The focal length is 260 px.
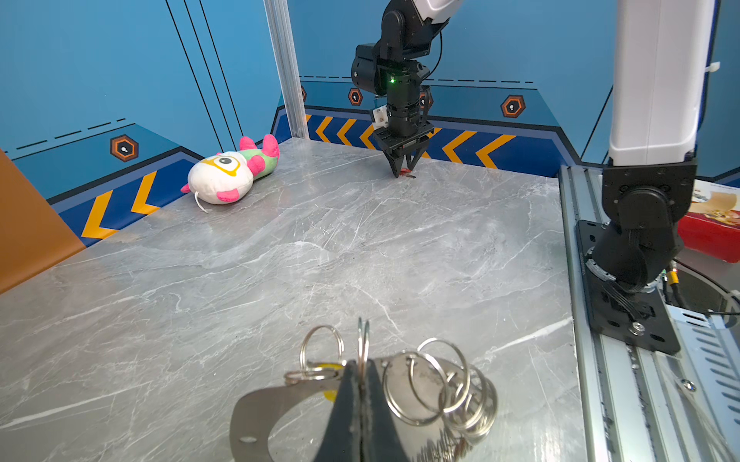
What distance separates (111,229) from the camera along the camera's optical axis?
0.504m

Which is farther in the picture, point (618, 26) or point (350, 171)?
point (350, 171)

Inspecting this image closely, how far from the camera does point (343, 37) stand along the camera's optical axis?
66.0 centimetres

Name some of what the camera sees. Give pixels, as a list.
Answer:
- yellow key (331, 394)

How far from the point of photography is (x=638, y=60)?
215mm

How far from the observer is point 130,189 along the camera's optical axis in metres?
0.516

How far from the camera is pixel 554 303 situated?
0.310 metres

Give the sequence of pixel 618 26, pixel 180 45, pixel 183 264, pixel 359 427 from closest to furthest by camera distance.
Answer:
pixel 359 427 < pixel 618 26 < pixel 183 264 < pixel 180 45

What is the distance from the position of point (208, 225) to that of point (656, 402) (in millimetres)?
609

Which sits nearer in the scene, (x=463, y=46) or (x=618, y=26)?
(x=618, y=26)

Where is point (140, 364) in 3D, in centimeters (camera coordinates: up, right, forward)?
(-14.1, -23.9, 28.2)

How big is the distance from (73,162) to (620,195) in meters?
0.771

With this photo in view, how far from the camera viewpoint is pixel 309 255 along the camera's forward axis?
39.6cm

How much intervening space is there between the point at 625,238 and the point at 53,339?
677 millimetres

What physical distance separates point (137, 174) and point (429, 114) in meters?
0.655

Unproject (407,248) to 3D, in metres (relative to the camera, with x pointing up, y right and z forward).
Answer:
(-0.032, 0.072, 0.397)

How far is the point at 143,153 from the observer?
20.52 inches

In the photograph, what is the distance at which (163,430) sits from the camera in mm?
234
